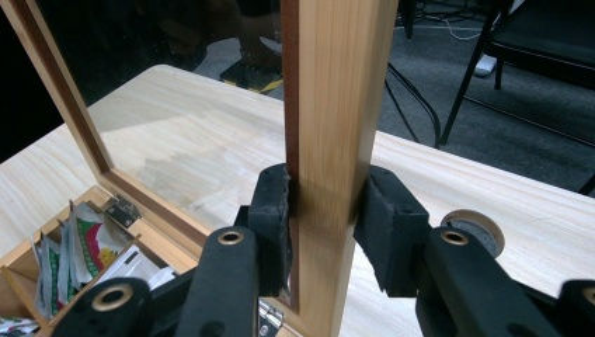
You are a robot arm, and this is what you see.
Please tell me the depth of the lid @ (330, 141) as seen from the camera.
~0.077 m
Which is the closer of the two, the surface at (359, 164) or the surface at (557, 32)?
the surface at (359, 164)
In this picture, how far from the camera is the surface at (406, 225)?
~0.073 m
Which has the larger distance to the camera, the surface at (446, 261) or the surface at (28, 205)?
the surface at (28, 205)
